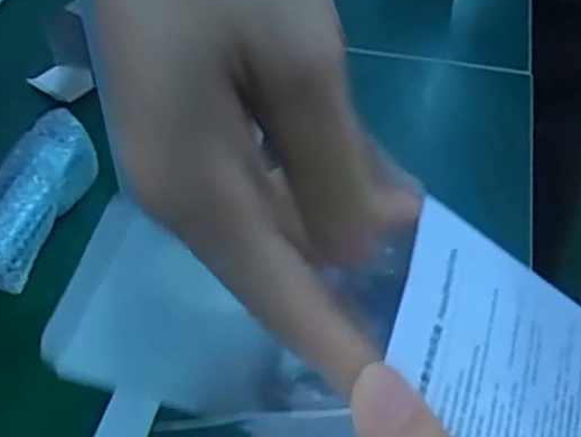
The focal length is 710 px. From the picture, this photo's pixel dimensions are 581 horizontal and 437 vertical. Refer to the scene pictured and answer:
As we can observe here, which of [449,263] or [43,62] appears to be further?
[43,62]

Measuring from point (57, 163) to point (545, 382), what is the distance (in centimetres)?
56.1

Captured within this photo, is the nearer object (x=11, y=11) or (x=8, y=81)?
(x=11, y=11)

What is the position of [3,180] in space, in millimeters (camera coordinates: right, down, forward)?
(-264, -35, 652)

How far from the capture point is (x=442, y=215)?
22.0cm

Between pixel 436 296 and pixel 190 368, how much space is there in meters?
0.088

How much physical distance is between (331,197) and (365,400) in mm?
50

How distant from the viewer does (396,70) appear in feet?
3.190

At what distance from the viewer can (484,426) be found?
0.201 meters

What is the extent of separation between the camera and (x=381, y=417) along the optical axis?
0.174 m

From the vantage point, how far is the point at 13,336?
0.651 meters

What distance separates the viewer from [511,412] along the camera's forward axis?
0.684 ft

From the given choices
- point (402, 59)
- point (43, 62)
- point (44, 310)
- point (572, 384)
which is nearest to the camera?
point (572, 384)

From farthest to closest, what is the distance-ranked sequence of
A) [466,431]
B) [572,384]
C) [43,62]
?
[43,62]
[572,384]
[466,431]

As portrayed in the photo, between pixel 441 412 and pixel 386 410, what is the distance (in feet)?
0.089

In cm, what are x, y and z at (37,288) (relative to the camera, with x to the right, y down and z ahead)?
(-24.5, 6.8, 68.3)

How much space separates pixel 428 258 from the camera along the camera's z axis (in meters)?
0.210

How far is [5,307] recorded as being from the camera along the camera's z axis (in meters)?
0.663

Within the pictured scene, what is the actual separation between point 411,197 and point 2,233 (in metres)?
0.511

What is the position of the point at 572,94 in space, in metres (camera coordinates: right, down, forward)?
(0.498, -0.218, 1.273)

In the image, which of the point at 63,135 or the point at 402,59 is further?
the point at 402,59

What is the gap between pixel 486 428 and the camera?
7.92 inches

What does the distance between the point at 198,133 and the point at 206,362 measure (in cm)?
10.7
